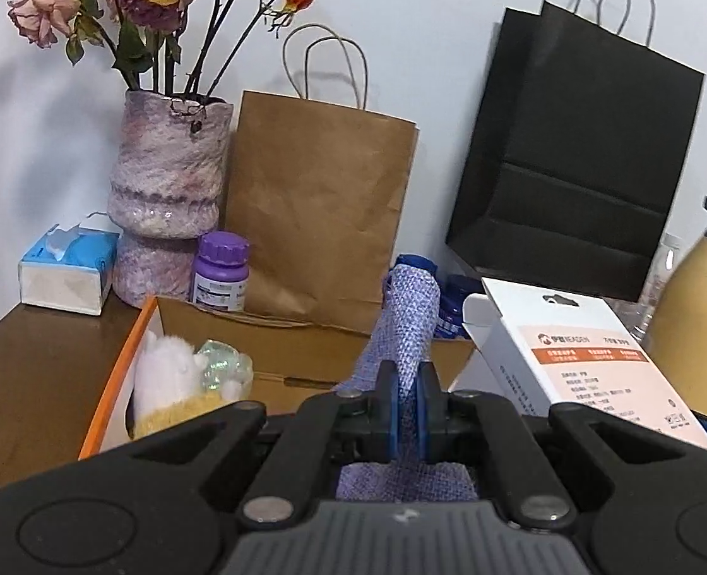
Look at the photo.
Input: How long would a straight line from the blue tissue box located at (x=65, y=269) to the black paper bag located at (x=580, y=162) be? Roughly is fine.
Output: 58 cm
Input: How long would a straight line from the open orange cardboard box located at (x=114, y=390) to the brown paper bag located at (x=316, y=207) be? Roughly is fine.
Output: 31 cm
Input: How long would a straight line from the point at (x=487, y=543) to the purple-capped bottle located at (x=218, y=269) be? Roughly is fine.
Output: 46 cm
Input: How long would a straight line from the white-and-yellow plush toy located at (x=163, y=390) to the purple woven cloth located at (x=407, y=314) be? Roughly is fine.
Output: 20 cm
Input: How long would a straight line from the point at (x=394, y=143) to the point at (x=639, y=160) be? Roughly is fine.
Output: 30 cm
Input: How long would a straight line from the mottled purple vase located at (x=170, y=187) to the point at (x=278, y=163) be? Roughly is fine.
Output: 13 cm
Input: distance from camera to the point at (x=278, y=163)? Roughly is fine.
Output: 50 cm
